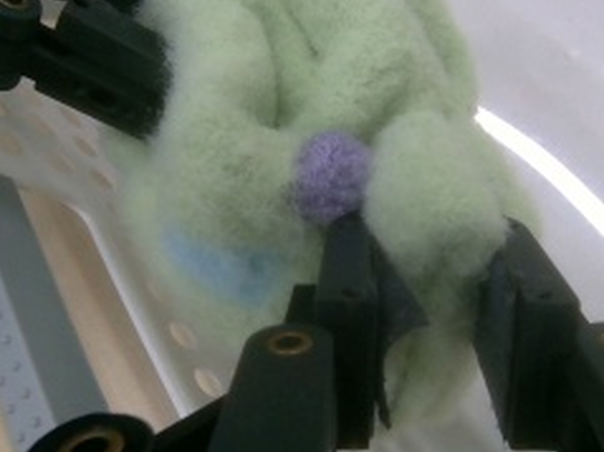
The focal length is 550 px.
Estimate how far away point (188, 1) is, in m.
0.094
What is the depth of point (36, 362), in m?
0.100
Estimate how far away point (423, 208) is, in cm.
8.1
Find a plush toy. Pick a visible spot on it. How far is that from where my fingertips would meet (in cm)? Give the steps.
Where the fingertips would meet: pixel (414, 249), depth ≈ 11.2 cm
Plush toy: pixel (317, 127), depth ≈ 8.9 cm
Forward = object depth − fingertip depth = 8.9 − 11.2 = -2.3 cm
Right of the fingertips ≈ -1.7 cm
Down from the fingertips ≈ -2.1 cm
Straight-line distance = √(forward² + right² + down²) = √((-2.3)² + (-1.7)² + (-2.1)²) = 3.5 cm
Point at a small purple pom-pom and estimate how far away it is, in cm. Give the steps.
Position in the image: (337, 157)
Opposite edges: (333, 132), (333, 220)
Span in the image = 220 − 132 = 88 px
Real span ≈ 1.4 cm
Distance from the camera = focal length × real span / span in the image = 550 × 1.4 / 88 = 8.8 cm
